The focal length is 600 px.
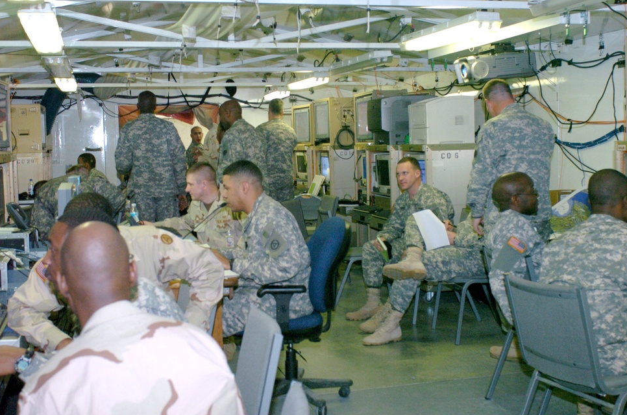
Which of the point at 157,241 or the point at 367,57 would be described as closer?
the point at 157,241

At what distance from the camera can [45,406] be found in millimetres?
1066

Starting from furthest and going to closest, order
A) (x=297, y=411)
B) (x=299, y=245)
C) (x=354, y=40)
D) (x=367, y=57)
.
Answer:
(x=354, y=40), (x=367, y=57), (x=299, y=245), (x=297, y=411)

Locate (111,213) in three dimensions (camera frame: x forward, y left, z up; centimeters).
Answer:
(261, 87, -3)

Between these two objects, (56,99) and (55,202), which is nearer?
(55,202)

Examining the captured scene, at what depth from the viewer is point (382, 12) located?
5446 mm

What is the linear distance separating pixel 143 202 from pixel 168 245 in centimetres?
323

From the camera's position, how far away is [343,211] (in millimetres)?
7698

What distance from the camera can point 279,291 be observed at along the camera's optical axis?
3106 millimetres

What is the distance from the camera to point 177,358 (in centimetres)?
112

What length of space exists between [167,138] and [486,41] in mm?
2940

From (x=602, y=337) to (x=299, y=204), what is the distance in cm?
379

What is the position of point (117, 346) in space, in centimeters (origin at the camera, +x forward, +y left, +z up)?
(111, 36, -26)

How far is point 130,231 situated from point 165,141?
3196 mm

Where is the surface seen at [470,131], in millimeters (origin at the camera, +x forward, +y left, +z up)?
(6033, -1577, 764)

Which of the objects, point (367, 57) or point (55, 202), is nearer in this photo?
point (55, 202)

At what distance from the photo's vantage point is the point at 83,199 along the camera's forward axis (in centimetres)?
247

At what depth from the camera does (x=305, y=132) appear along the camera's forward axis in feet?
30.0

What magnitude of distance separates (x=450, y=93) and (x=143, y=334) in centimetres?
744

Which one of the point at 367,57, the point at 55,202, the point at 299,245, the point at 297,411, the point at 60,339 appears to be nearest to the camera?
the point at 297,411

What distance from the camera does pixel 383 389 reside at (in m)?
3.61

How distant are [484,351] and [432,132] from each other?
2.35 m

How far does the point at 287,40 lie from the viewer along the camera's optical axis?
7.17m
